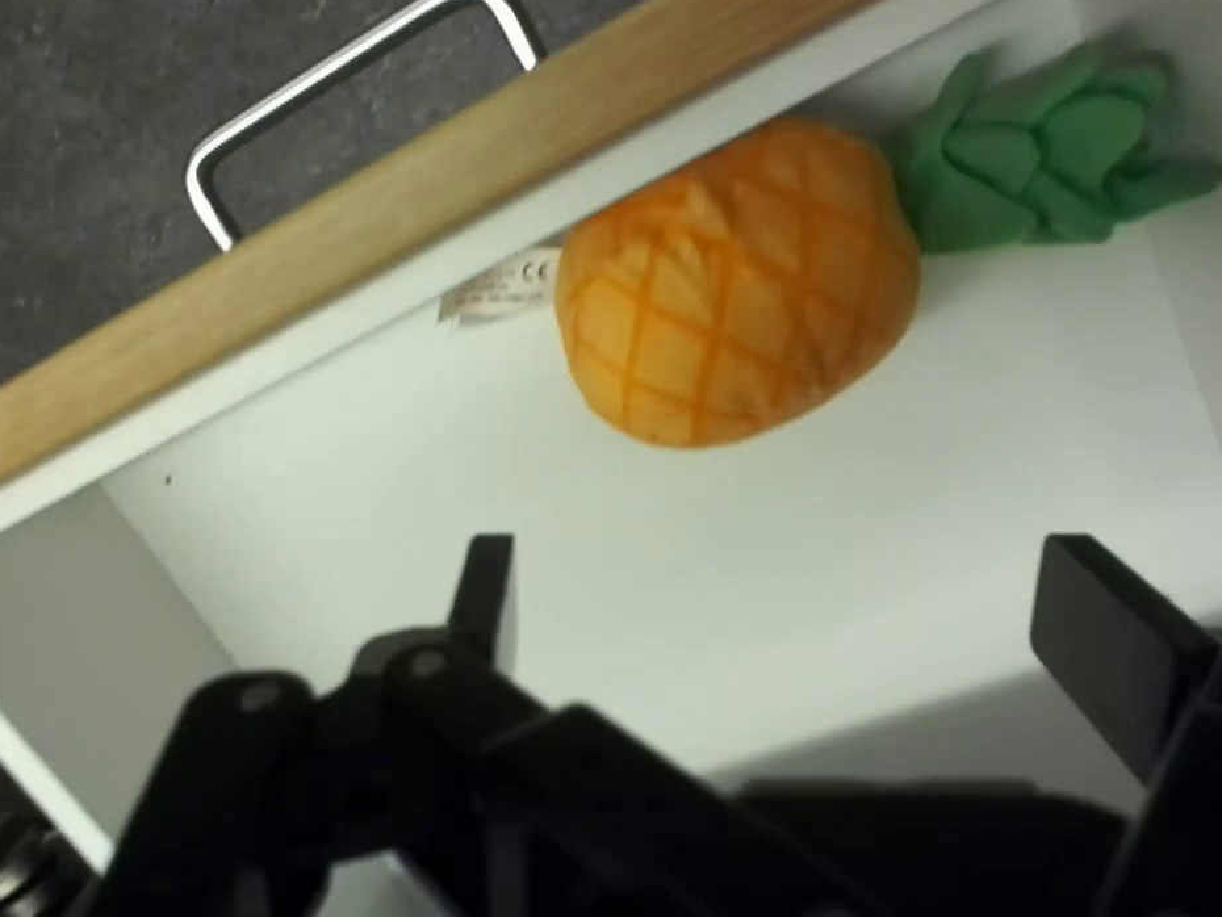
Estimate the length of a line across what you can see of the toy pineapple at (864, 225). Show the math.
Physical span ≈ 15.8 cm
Opposite edges: (574, 379), (1165, 66)
Span in pixels = sqrt((1165 - 574)^2 + (379 - 66)^2) = 669 px
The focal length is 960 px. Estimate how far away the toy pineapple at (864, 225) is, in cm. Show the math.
Distance = focal length * physical span / span in pixels = 960 * 15.8 / 669 = 22.7 cm
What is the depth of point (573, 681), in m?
0.387
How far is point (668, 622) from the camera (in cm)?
37.0
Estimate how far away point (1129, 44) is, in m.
0.245
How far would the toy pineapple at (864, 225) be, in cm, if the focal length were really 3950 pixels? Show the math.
Distance = focal length * physical span / span in pixels = 3950 * 15.8 / 669 = 93.3 cm
